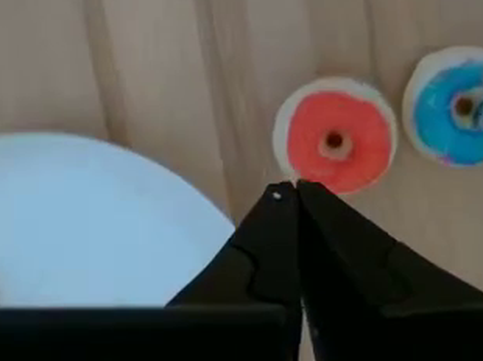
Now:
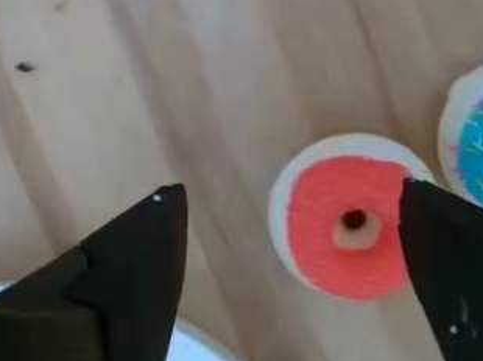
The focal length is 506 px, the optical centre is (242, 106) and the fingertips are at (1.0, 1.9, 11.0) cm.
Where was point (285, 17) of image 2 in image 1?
out of view
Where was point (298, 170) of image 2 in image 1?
[302, 96]
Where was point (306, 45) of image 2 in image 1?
[325, 9]
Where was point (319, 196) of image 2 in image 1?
[314, 117]
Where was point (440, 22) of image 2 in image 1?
[423, 12]
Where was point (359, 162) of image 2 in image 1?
[346, 99]
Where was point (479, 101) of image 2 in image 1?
[438, 73]
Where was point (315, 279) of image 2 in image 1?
[300, 176]
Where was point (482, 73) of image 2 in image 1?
[444, 54]
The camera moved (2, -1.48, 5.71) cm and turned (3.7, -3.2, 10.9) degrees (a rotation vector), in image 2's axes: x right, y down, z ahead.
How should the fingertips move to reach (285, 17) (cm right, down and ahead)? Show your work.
Same point in image 1: out of view, so can't triangulate
Depth by eye ≈ 15.5 cm
Right of the camera = (x − centre x) × depth ÷ focal length = (285 − 242) × 15.5 ÷ 506 = 1.3 cm
Down from the camera = (y − centre y) × depth ÷ focal length = (17 − 106) × 15.5 ÷ 506 = -2.7 cm
Offset = (right, down, depth) − fingertips = (1.3, -2.7, 15.5) − (1.0, 1.9, 11.0) = (0.3, -4.6, 4.5) cm
Is that point where the fingertips would close? no
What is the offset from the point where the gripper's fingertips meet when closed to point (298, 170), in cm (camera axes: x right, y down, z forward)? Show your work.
Same point in image 1: (302, 96)
Lens distortion: small
Corrected for the turn = (302, 96) rotated by (-3.7, 3.2, -10.9) degrees = (331, 115)
Parallax in y = 115 − 170 = -55 px
Pixels from centre = 115 − 106 = 9 px
Depth = (focal length × move down − pixels from centre × move ahead) ÷ parallax = (506 × (-1.48) − 9 × 5.71) ÷ (-55) = (-748.88 − 51.39) ÷ (-55) = -800.27 ÷ (-55) = 14.6 cm
Right of the camera = (x − centre x) × depth ÷ focal length = (298 − 242) × 14.6 ÷ 506 = 1.6 cm
Down from the camera = (y − centre y) × depth ÷ focal length = (170 − 106) × 14.6 ÷ 506 = 1.8 cm
Offset = (right, down, depth) − fingertips = (1.6, 1.8, 14.6) − (1.0, 1.9, 11.0) = (0.6, -0.1, 3.6) cm
Is that point where the fingertips would close? no
